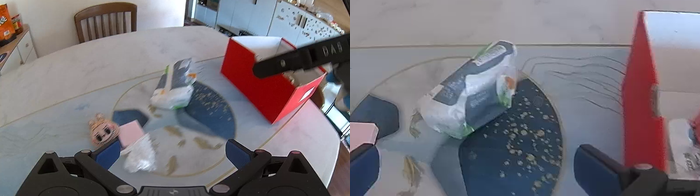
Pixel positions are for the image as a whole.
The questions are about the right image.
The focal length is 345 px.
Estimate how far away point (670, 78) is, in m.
0.324
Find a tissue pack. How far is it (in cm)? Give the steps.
Location: (469, 97)
Edges: (427, 127), (516, 65)
Size in pixels = √((516 - 427)² + (127 - 65)²) = 108 px
Physical size ≈ 10.7 cm
Distance = focal length · physical size / size in pixels = 345 · 10.7 / 108 = 34.2 cm
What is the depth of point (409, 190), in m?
0.315
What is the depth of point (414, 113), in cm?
38.0
